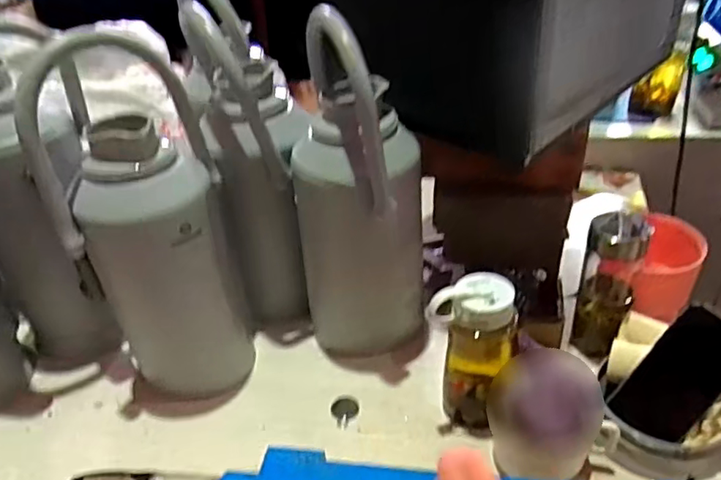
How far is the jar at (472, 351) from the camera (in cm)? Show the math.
Endpoints: (467, 274), (486, 428)
Real size ≈ 18.4 cm
Apparent size = √((486 - 467)² + (428 - 274)²) = 155 px
Focal length ≈ 580 px
Depth = focal length · real size / apparent size = 580 · 18.4 / 155 = 68.9 cm
